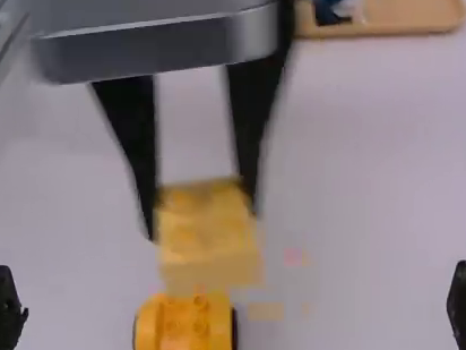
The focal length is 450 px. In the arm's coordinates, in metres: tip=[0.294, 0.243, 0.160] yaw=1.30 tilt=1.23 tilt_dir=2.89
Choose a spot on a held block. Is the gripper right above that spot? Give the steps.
Held block: at (206, 237)
Where the gripper would land: below the image
Gap right in the image ≈ -0.012 m
Gap up in the image ≈ 0.038 m
Image right, in the arm's axes = (cos(yaw), sin(yaw)) = (cos(1.30), sin(1.30)) = (0.267, 0.964)
Image up, in the arm's axes = (-sin(yaw), cos(yaw)) = (-0.964, 0.267)
Move = gap right × image right + gap up × image up = -0.012 × (0.267, 0.964) + 0.038 × (-0.964, 0.267) = (-0.040, -0.001) m
Target = tip + move = (0.294, 0.243) + (-0.040, -0.001) = (0.254, 0.242) m
Length of the move = √((-0.040)² + (-0.001)²) = 0.040 m
Lined up (within 0.02 m)? 0.040 ≥ 0.02, so no
